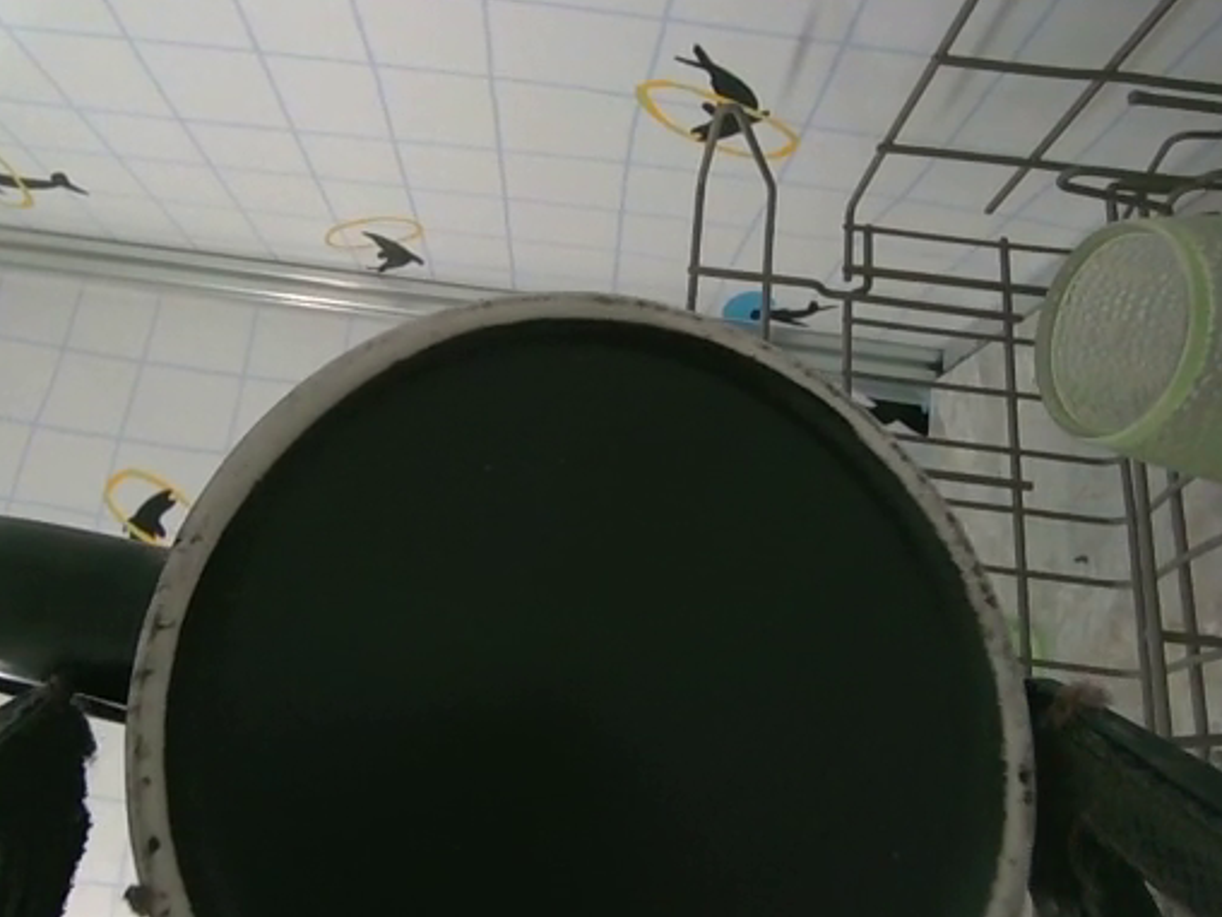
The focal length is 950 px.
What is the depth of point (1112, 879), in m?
0.081
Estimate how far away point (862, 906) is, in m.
0.078
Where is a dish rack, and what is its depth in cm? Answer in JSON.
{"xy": [1134, 574], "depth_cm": 42.2}
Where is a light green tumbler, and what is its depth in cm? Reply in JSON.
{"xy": [1163, 316], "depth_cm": 21.7}
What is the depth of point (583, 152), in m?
0.612
